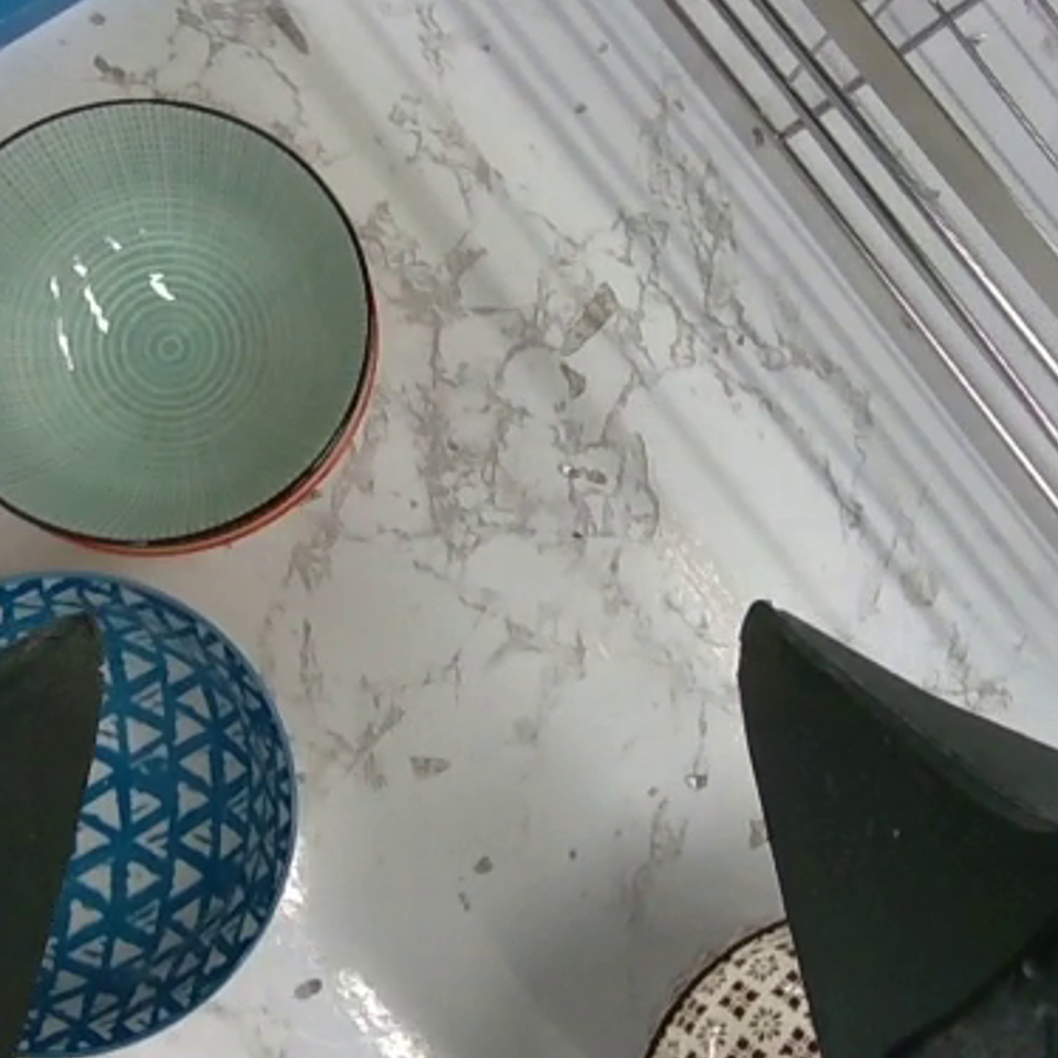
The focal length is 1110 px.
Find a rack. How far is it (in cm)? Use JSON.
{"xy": [1019, 41], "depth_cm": 37.7}
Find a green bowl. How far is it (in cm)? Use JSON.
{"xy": [140, 309], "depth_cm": 31.4}
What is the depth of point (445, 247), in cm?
35.4
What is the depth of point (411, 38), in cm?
36.1
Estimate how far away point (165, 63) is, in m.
0.355
